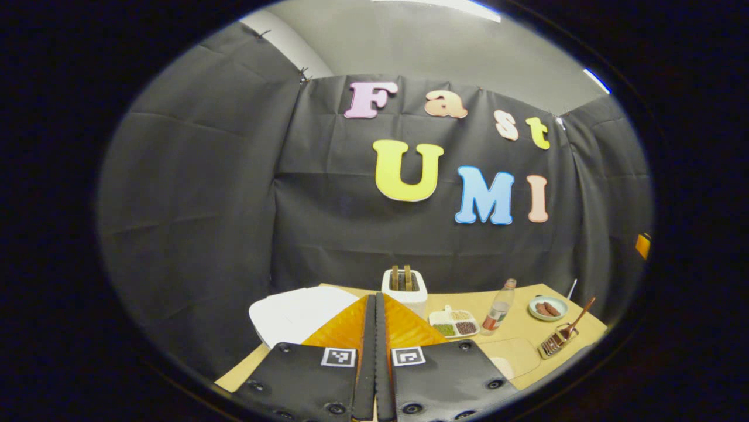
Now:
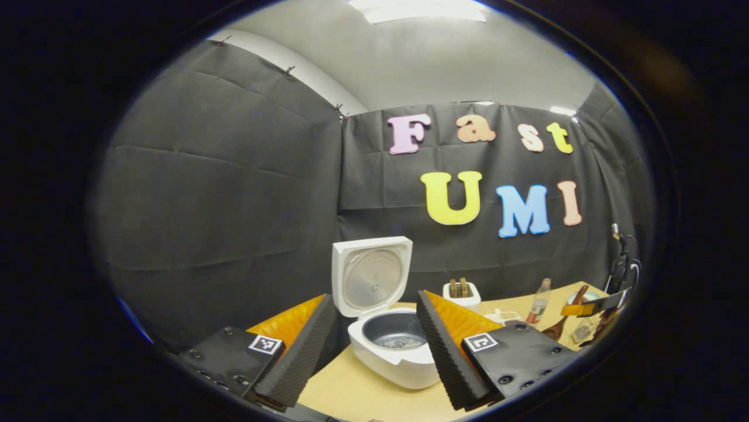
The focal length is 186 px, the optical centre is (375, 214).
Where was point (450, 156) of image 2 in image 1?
[412, 126]
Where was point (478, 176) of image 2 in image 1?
[440, 151]
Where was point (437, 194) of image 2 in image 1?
[389, 164]
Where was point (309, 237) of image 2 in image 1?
[238, 202]
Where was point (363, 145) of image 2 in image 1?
[317, 106]
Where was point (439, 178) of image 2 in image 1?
[394, 147]
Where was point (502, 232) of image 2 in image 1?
[458, 217]
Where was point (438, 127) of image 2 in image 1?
[404, 97]
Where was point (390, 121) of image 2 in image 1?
[352, 85]
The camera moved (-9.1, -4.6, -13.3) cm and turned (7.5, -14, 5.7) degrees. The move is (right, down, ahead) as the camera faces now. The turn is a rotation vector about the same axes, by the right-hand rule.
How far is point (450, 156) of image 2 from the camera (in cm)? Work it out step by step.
Same point in image 1: (412, 126)
Lens distortion: too large to triangulate
Depth ≈ 101.5 cm
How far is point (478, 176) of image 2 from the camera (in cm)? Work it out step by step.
Same point in image 1: (440, 151)
Lens distortion: too large to triangulate
Depth ≈ 93.7 cm
